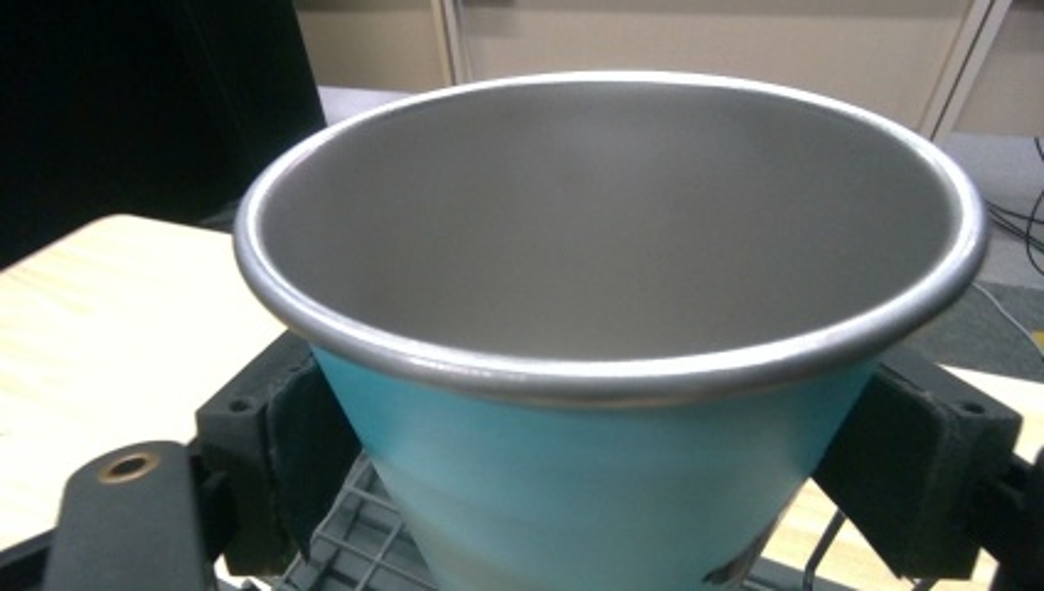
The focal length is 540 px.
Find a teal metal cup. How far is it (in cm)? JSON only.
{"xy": [599, 267], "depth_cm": 11.2}
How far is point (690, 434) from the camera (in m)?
0.04
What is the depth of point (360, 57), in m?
1.57
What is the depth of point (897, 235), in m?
0.06
